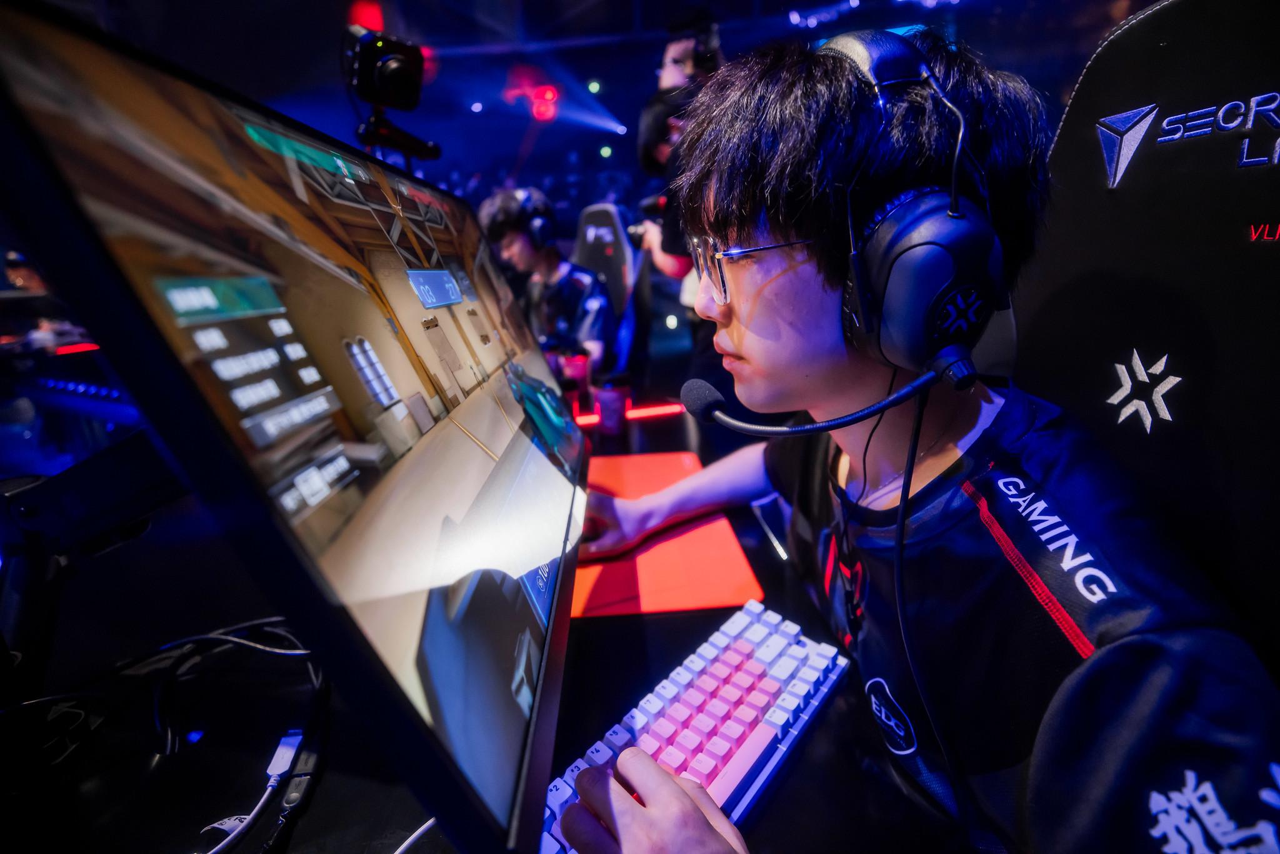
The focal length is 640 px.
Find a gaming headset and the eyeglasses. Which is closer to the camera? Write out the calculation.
Gaming headset: pixel (902, 260), depth ≈ 35.7 cm
Eyeglasses: pixel (715, 259), depth ≈ 44.0 cm
Depths: 35.7 < 44.0
Answer: gaming headset
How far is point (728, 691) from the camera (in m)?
0.390
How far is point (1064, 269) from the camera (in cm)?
49.6
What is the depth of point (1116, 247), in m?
0.456
